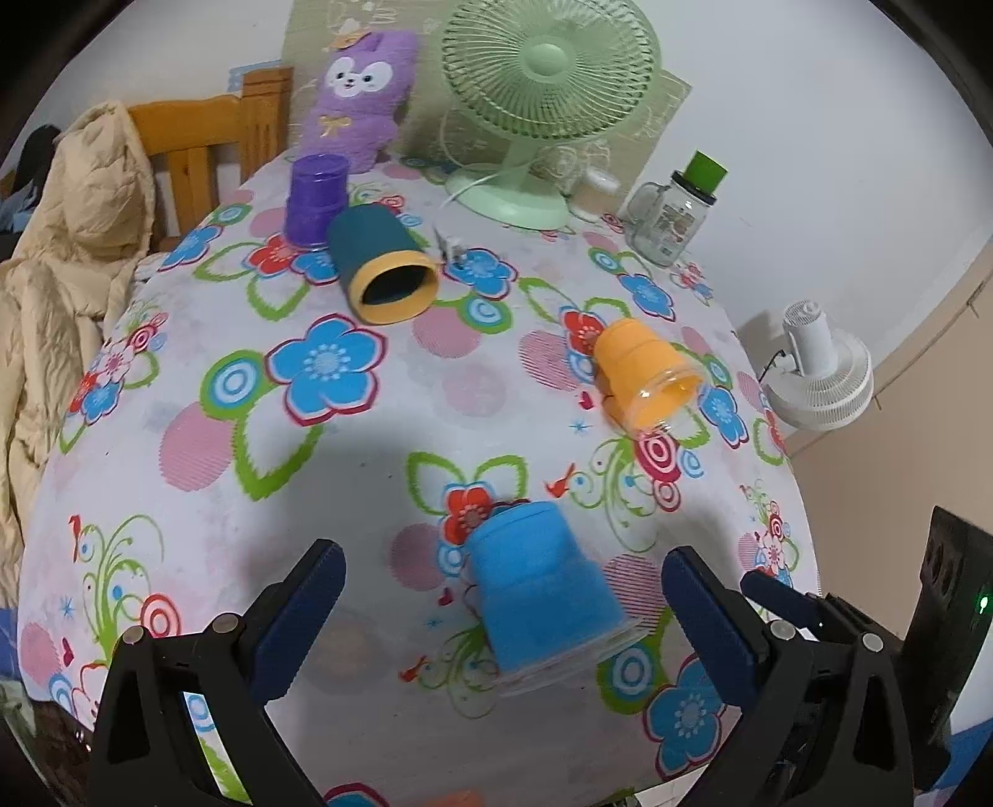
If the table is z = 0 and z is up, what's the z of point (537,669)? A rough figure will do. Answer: about 6 centimeters
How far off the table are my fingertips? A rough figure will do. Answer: about 8 centimeters
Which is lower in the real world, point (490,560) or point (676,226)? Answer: point (490,560)
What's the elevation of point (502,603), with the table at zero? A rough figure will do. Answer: about 4 centimeters
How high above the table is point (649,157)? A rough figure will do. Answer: about 12 centimeters
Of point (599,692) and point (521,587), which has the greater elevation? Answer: point (521,587)
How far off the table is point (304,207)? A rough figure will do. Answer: about 4 centimeters
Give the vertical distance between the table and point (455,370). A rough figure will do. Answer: about 0 centimeters
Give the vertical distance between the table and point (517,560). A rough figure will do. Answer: about 5 centimeters
